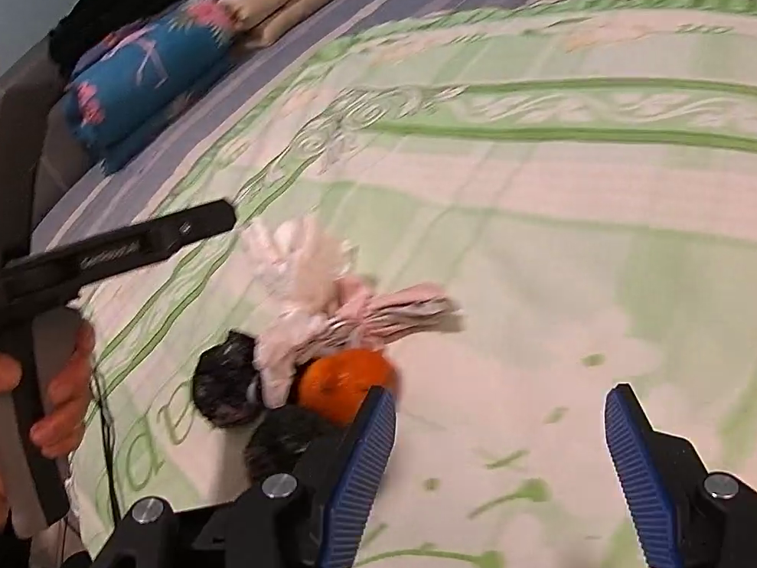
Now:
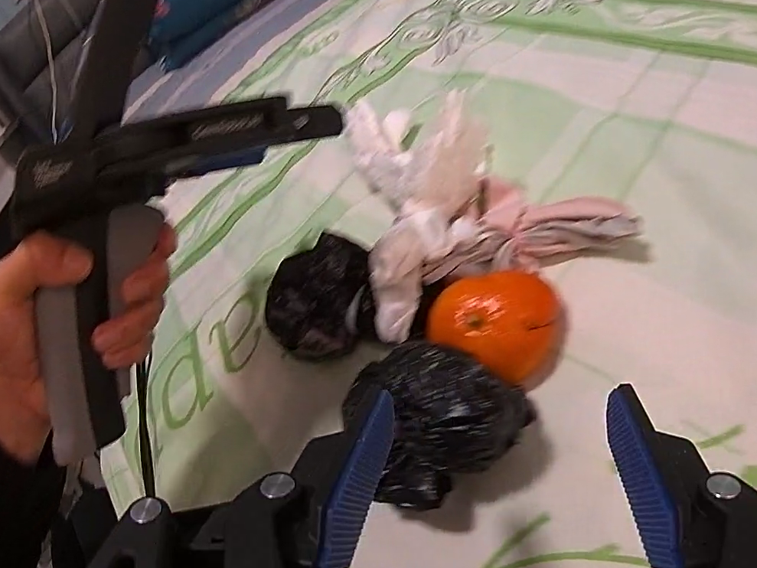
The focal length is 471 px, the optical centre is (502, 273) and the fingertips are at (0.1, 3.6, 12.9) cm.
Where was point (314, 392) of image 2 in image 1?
[231, 453]
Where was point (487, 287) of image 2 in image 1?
[335, 363]
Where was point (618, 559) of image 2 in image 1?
[434, 553]
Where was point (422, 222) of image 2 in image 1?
[289, 319]
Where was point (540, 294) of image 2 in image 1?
[374, 364]
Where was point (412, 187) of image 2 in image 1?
[287, 292]
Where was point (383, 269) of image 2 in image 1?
[262, 356]
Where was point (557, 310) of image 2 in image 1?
[392, 375]
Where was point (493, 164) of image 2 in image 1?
[357, 262]
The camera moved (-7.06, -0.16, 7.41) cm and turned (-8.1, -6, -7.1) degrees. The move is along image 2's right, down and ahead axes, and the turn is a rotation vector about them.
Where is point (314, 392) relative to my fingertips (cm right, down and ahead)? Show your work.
Match in image 1: (231, 453)
Lens distortion: too large to triangulate
Depth by eye ≈ 24.1 cm
Right of the camera ≈ -10.4 cm
Down from the camera ≈ 6.6 cm
Offset = (right, down, depth) - fingertips = (-10.4, 6.6, 24.1) - (0.1, 3.6, 12.9) = (-10.5, 3.0, 11.2) cm
Between the fingers? no
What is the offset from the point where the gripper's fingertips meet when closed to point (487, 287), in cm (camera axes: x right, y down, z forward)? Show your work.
Match in image 1: (335, 363)
Lens distortion: too large to triangulate
Depth by eye ≈ 21.2 cm
Right of the camera = (x - centre x) · depth / focal length = (487 - 502) · 21.2 / 471 = -0.7 cm
Down from the camera = (y - centre y) · depth / focal length = (287 - 273) · 21.2 / 471 = 0.6 cm
Offset = (right, down, depth) - fingertips = (-0.7, 0.6, 21.2) - (0.1, 3.6, 12.9) = (-0.8, -3.0, 8.3) cm
Between the fingers? no
